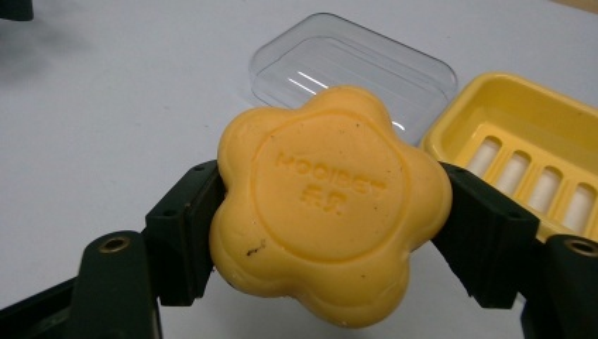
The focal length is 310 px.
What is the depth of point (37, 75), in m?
0.24
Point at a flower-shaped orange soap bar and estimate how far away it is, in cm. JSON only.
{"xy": [337, 202], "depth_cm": 6.4}
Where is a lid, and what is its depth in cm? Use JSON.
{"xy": [329, 52], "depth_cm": 25.2}
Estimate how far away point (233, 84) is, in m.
0.23
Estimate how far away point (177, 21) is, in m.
0.28
